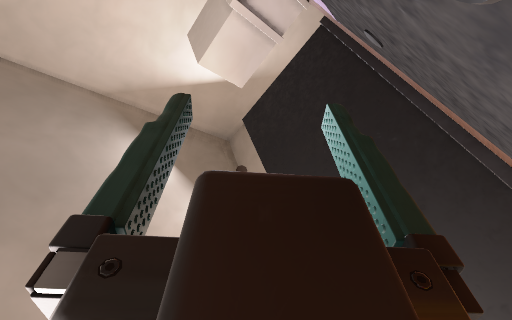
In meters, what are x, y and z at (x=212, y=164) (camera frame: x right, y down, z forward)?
(-0.524, 0.054, 3.241)

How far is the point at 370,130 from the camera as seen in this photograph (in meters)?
1.101

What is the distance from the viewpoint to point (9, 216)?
1.559 metres

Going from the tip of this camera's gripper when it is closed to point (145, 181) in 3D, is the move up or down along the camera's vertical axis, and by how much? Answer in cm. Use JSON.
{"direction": "down", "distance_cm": 3.8}

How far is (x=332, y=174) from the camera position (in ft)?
3.867

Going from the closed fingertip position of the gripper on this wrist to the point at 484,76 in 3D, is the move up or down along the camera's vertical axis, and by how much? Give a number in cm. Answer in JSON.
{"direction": "up", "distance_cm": 7.1}

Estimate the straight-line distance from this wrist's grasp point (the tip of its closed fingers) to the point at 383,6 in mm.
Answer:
381

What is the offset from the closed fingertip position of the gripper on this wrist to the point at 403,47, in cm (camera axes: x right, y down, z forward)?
(29.8, -19.8, 38.0)

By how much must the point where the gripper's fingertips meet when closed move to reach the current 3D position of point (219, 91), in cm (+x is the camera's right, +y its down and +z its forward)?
(-44.1, -79.5, 307.7)

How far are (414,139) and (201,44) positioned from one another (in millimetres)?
1169

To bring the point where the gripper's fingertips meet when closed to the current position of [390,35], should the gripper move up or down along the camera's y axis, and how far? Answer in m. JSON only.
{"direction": "up", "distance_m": 0.224}

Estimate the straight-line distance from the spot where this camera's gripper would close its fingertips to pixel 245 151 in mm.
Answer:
3407

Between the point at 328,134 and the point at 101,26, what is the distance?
112.54 inches

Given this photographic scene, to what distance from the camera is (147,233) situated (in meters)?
2.056

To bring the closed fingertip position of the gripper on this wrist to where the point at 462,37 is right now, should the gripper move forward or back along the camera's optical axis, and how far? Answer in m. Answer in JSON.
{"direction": "forward", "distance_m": 0.118}

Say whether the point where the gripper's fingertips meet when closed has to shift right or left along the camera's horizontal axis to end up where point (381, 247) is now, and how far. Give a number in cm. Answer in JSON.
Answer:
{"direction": "right", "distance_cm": 1.7}

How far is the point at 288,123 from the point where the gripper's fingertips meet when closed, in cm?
130.7

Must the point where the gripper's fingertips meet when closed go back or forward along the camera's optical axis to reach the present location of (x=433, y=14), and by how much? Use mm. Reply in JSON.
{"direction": "forward", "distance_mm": 128}

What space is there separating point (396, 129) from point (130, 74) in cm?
261.7

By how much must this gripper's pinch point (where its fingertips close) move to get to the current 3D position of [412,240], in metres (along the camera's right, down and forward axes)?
(0.045, 0.054, -0.086)
